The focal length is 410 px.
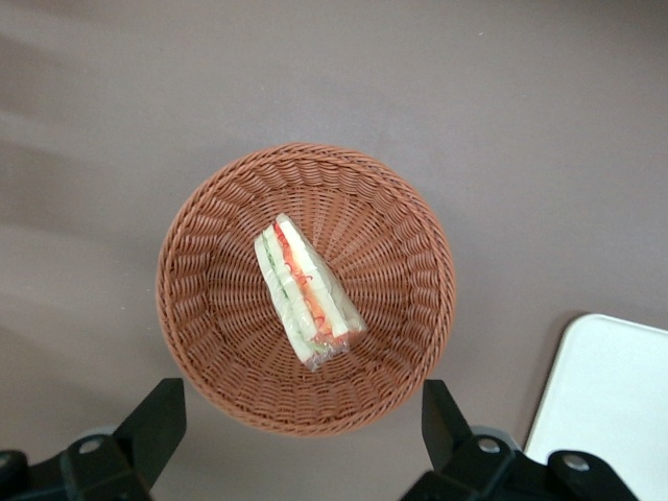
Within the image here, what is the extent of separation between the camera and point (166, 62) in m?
0.418

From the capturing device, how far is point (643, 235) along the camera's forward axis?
1.467 ft

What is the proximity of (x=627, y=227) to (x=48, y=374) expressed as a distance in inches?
26.48

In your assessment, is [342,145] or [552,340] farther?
[552,340]

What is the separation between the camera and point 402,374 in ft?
1.366

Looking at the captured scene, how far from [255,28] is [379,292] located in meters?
0.304

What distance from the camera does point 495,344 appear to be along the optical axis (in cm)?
46.1

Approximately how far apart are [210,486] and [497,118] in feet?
1.746

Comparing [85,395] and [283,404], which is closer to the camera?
[283,404]

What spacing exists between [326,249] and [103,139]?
264 mm

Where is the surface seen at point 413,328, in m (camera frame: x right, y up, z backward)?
(0.082, -0.077, -0.429)

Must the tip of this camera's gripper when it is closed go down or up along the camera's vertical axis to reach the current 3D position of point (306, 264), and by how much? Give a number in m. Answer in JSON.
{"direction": "up", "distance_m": 0.045}

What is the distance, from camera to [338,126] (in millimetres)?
428

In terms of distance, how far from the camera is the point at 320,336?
0.328 meters

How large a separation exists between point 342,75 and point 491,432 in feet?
1.436

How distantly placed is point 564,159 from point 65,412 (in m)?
0.629

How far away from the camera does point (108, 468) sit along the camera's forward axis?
0.096 metres

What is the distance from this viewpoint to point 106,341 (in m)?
0.455

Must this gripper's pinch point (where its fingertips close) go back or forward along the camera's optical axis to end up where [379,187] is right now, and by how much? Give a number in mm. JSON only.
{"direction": "forward", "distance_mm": 226}

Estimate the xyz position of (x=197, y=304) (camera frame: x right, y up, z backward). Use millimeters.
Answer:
(-147, -51, -428)

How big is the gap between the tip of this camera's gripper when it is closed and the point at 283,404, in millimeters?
292

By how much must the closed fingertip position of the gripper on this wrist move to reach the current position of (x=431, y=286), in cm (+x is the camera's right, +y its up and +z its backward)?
(10.7, 2.2, -24.4)

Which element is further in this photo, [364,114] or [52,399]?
[52,399]

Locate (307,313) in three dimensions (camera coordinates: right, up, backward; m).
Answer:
(-0.025, -0.048, -0.339)

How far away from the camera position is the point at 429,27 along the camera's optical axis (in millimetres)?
417
